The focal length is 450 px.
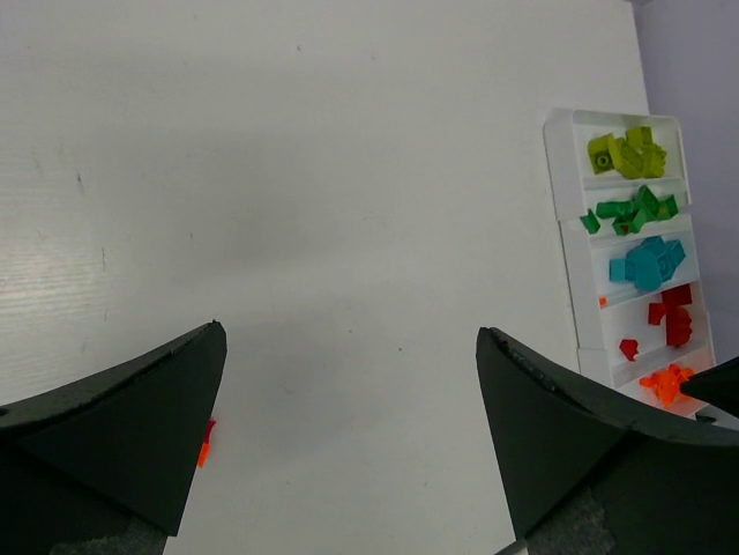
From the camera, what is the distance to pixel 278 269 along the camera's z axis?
1.300 ft

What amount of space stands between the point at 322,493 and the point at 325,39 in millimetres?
423

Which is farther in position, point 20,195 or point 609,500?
point 20,195

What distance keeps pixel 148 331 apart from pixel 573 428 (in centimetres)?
33.1

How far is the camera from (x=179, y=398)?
0.114m

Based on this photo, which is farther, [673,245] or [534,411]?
[673,245]

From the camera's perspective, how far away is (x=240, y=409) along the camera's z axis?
1.221 ft

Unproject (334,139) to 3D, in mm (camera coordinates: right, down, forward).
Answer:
(-32, -135, 432)

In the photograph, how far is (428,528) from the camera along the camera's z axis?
0.457m

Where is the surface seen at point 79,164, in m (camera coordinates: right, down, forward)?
(-0.211, -0.084, 0.326)

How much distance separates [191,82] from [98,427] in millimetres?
359

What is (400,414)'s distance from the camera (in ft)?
1.472

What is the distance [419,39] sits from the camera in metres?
0.491

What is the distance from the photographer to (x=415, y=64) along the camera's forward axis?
0.486 m

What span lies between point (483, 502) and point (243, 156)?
435mm

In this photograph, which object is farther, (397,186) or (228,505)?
(397,186)

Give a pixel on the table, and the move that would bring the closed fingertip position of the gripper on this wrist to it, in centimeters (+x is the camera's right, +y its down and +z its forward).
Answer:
(348,174), offset (-1.3, -12.0, 28.8)

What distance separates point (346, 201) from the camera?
0.434 metres
